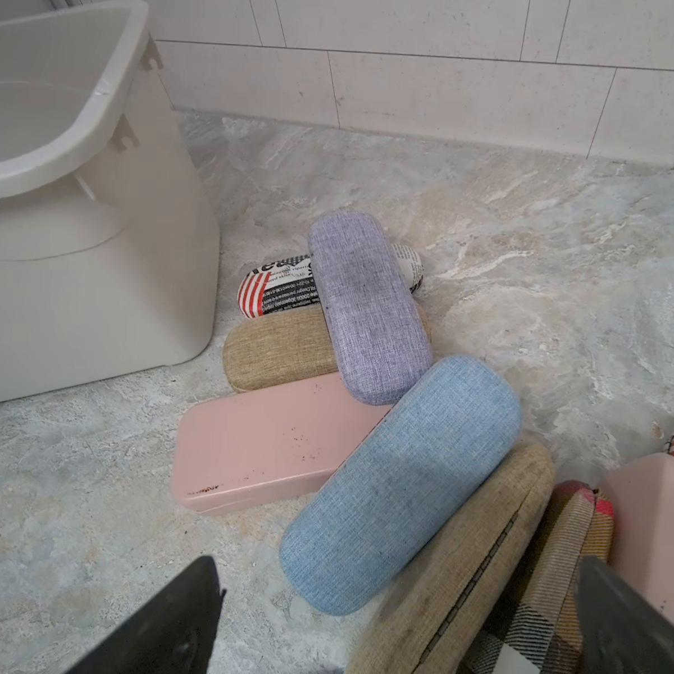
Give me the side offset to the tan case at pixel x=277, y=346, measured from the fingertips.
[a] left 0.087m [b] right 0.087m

[a] left 0.087m

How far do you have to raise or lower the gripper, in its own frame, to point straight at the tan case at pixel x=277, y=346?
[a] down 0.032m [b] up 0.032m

[a] down 0.032m

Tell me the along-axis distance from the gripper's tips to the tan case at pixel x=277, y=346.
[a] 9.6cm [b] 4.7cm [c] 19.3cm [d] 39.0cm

[c] 19.3cm

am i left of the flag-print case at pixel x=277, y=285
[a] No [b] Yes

[a] No

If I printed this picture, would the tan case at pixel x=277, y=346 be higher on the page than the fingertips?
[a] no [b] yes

[b] yes

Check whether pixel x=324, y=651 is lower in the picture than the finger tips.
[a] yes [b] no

[a] yes

